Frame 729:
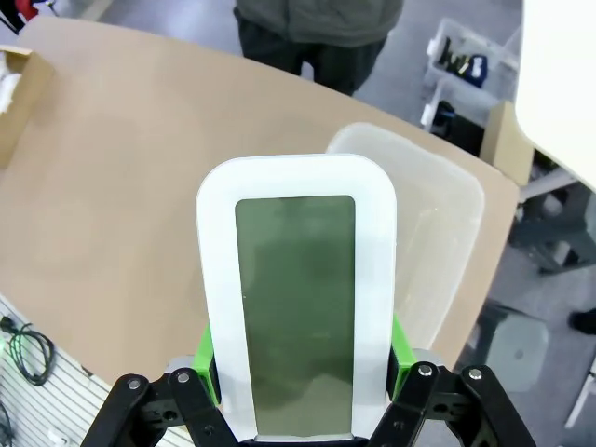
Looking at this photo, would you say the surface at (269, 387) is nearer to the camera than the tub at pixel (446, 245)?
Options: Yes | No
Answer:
Yes
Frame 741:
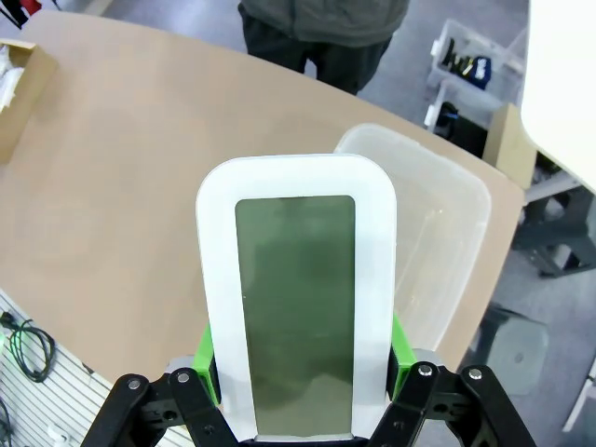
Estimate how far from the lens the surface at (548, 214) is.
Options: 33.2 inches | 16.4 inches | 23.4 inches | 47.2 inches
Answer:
47.2 inches
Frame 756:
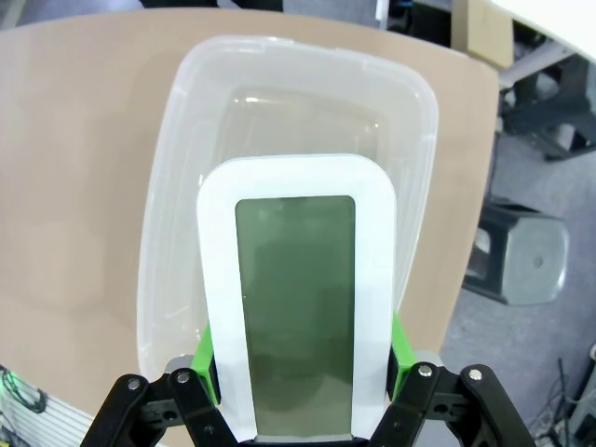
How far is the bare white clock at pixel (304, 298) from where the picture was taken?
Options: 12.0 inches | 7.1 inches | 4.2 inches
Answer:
4.2 inches
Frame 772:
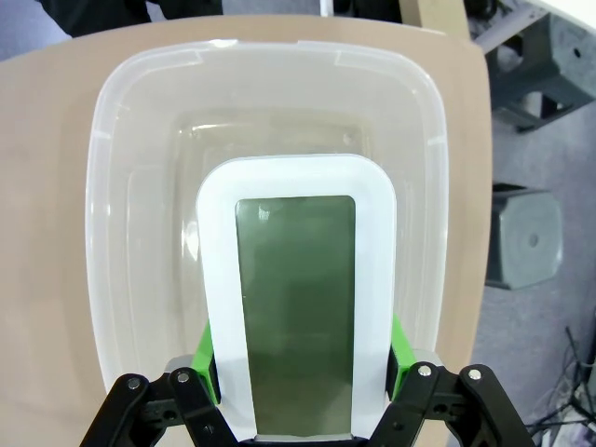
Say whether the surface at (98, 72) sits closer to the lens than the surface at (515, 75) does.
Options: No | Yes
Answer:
Yes
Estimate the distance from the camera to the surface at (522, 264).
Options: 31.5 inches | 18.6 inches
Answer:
31.5 inches
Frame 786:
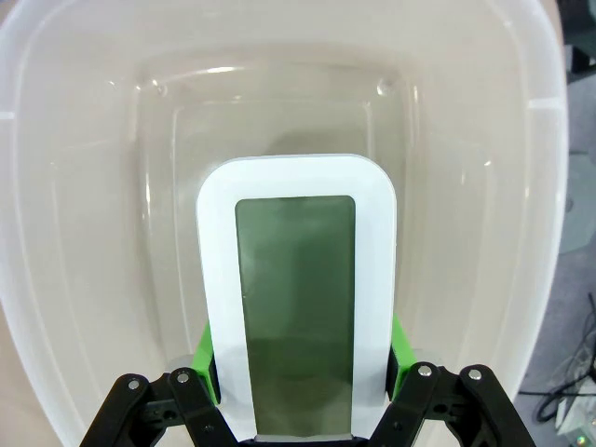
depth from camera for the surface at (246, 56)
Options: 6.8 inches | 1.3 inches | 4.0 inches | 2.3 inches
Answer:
6.8 inches
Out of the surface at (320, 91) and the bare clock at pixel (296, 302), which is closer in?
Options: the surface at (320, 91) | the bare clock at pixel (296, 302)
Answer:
the bare clock at pixel (296, 302)
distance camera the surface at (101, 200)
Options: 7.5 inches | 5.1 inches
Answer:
7.5 inches
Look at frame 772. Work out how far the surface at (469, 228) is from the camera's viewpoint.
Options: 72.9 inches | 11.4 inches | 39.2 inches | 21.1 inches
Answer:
11.4 inches
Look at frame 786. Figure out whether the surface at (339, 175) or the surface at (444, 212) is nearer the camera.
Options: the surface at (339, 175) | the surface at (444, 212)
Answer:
the surface at (339, 175)
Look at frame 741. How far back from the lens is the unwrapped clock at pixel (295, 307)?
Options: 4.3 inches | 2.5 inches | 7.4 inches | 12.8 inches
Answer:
4.3 inches
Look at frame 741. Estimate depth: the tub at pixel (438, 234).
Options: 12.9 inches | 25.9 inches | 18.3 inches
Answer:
18.3 inches
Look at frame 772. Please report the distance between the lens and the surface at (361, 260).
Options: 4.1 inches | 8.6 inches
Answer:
4.1 inches
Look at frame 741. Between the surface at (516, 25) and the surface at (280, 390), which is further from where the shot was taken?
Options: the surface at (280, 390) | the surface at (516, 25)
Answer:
the surface at (516, 25)
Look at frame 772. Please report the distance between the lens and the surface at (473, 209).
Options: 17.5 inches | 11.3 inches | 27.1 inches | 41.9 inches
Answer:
11.3 inches
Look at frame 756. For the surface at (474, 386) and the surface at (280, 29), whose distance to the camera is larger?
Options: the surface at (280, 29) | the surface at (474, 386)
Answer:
the surface at (280, 29)
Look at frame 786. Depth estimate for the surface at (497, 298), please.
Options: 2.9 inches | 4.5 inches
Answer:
4.5 inches
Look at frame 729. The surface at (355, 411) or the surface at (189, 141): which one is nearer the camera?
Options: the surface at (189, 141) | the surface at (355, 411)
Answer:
the surface at (355, 411)
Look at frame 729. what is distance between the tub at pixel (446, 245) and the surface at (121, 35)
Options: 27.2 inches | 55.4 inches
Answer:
27.2 inches
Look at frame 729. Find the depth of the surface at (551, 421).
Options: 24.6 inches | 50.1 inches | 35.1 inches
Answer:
50.1 inches
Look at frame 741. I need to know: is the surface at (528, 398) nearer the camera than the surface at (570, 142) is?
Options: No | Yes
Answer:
No
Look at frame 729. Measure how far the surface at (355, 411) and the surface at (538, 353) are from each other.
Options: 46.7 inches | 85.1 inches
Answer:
46.7 inches
